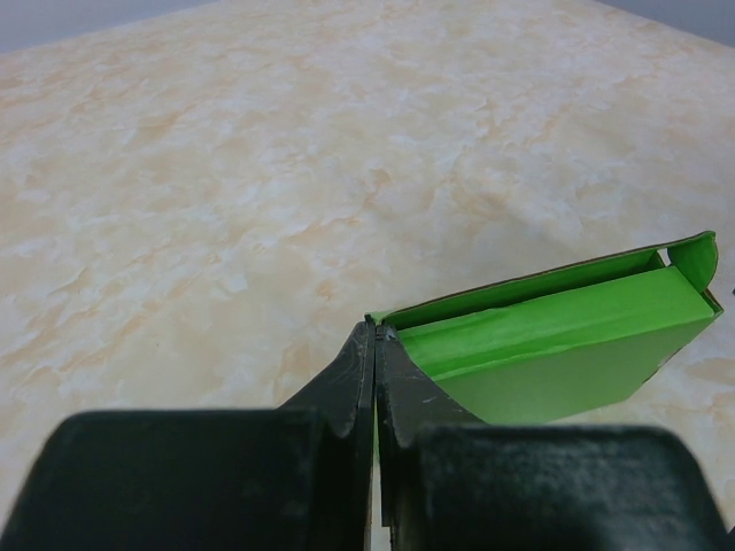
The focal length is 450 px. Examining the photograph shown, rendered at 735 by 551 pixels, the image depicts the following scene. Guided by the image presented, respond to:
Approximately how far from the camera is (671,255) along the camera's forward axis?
0.164 m

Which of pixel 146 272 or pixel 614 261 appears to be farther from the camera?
pixel 146 272

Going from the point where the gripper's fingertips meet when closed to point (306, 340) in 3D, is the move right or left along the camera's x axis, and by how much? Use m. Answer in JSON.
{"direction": "left", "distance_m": 0.038}

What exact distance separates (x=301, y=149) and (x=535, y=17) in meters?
0.365

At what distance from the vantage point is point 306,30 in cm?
51.4

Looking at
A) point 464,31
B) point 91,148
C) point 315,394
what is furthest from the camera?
point 464,31

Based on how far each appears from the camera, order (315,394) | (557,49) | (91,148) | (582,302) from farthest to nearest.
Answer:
(557,49) → (91,148) → (582,302) → (315,394)

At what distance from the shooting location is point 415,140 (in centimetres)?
36.8

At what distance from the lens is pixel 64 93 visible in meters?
0.430

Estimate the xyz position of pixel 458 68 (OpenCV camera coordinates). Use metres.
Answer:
(0.086, -0.210, 0.450)

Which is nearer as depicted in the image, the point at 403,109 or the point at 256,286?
the point at 256,286

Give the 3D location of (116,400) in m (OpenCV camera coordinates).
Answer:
(-0.131, 0.063, 0.227)

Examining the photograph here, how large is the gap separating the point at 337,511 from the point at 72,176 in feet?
1.272

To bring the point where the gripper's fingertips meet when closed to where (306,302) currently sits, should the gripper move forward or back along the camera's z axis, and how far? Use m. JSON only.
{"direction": "forward", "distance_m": 0.115}

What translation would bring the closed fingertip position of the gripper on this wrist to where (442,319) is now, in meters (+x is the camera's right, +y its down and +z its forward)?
(0.023, -0.004, 0.005)

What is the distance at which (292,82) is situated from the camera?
1.429ft

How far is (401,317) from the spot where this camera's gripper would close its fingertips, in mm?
10

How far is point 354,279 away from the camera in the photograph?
27.5 centimetres

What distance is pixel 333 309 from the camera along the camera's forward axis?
0.855ft

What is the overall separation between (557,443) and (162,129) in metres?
0.429

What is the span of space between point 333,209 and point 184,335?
5.10 inches

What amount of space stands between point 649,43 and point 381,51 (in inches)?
11.46

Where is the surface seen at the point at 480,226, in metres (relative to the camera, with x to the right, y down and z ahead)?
(0.072, -0.033, 0.302)

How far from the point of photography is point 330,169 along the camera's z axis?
346mm

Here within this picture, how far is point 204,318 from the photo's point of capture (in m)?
0.258

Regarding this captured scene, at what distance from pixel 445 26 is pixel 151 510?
581 mm
